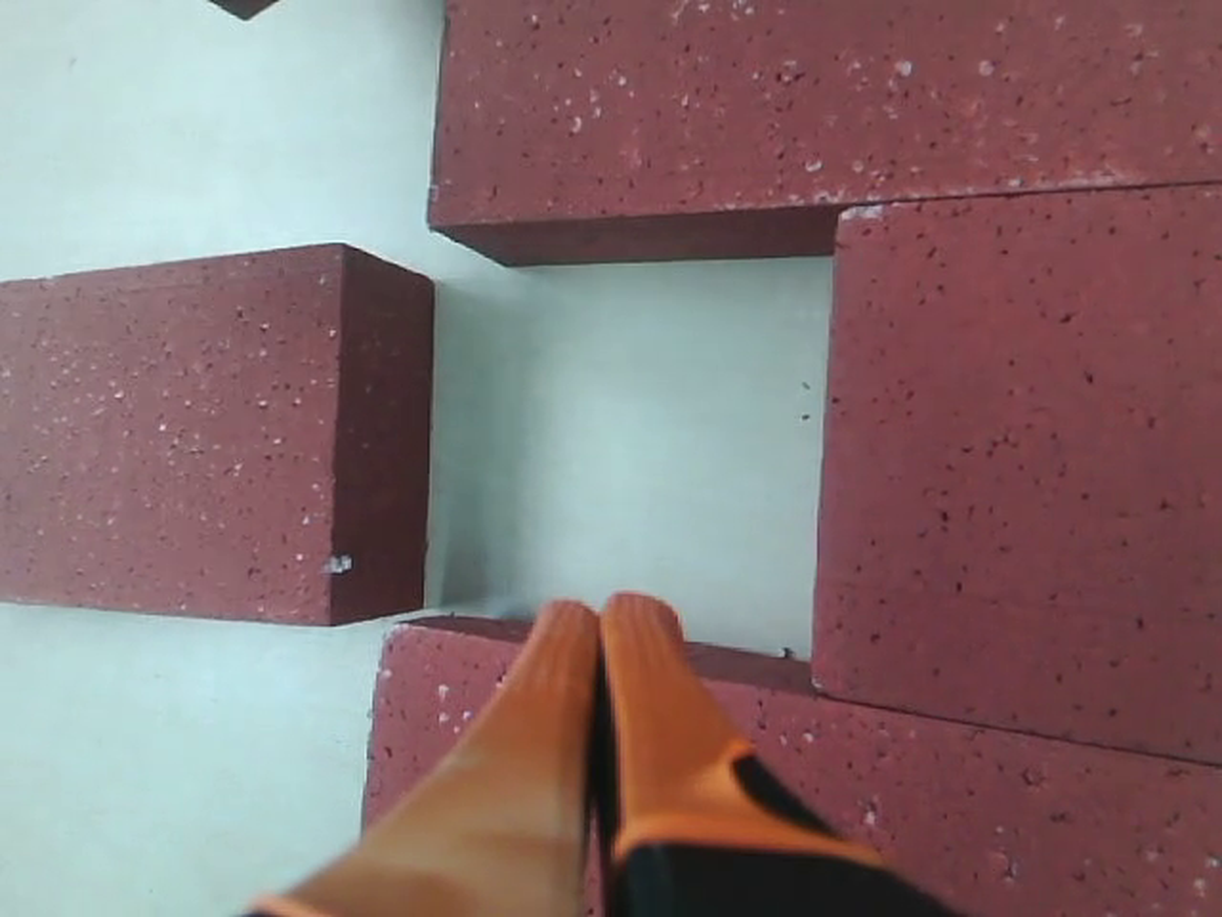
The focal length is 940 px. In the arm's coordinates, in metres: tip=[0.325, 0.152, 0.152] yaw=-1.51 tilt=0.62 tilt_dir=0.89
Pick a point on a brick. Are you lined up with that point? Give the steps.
Brick: pixel (214, 419)
Spot straight below the gripper: (825, 578)
Offset right in the picture: about -0.194 m
Offset up in the picture: about 0.038 m
Picture right, in the arm's axes = (cos(yaw), sin(yaw)) = (cos(-1.51), sin(-1.51)) = (0.061, -0.998)
Picture up, in the arm's axes = (-sin(yaw), cos(yaw)) = (0.998, 0.061)
Move = offset right * picture right + offset up * picture up = -0.194 * (0.061, -0.998) + 0.038 * (0.998, 0.061) = (0.026, 0.196) m
Goal = tip + move = (0.325, 0.152) + (0.026, 0.196) = (0.351, 0.348) m
Length of the move = sqrt(0.026^2 + 0.196^2) = 0.198 m
Lined up (within 0.02 m)? 0.198 >= 0.02, so no
